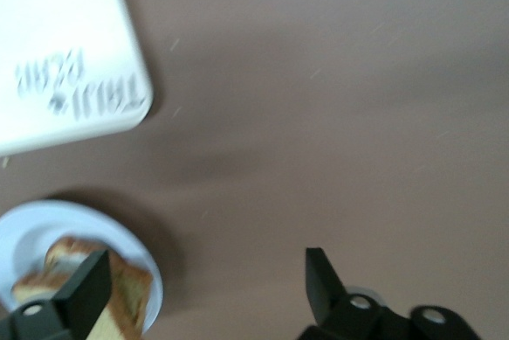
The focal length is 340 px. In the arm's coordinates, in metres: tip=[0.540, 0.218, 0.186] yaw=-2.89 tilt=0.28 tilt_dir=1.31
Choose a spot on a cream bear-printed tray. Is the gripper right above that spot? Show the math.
Cream bear-printed tray: pixel (29, 35)
Spot straight below the gripper: (245, 124)
Offset right in the image ≈ -0.213 m
Offset up in the image ≈ 0.087 m
Image right, in the arm's axes = (cos(yaw), sin(yaw)) = (cos(-2.89), sin(-2.89)) = (-0.969, -0.249)
Image up, in the arm's axes = (-sin(yaw), cos(yaw)) = (0.249, -0.969)
Move = offset right · image right + offset up · image up = -0.213 · (-0.969, -0.249) + 0.087 · (0.249, -0.969) = (0.228, -0.031) m
Target = tip + move = (0.540, 0.218) + (0.228, -0.031) = (0.768, 0.187) m
Length of the move = √(0.228² + (-0.031)²) = 0.230 m
Lined up (within 0.02 m)? 0.230 ≥ 0.02, so no
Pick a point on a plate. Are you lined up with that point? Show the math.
Plate: pixel (12, 239)
Spot straight below the gripper: (245, 124)
Offset right in the image ≈ -0.265 m
Offset up in the image ≈ -0.137 m
Image right, in the arm's axes = (cos(yaw), sin(yaw)) = (cos(-2.89), sin(-2.89)) = (-0.969, -0.249)
Image up, in the arm's axes = (-sin(yaw), cos(yaw)) = (0.249, -0.969)
Move = offset right · image right + offset up · image up = -0.265 · (-0.969, -0.249) + (-0.137) · (0.249, -0.969) = (0.223, 0.199) m
Target = tip + move = (0.540, 0.218) + (0.223, 0.199) = (0.763, 0.417) m
Length of the move = √(0.223² + 0.199²) = 0.299 m
Lined up (within 0.02 m)? 0.299 ≥ 0.02, so no
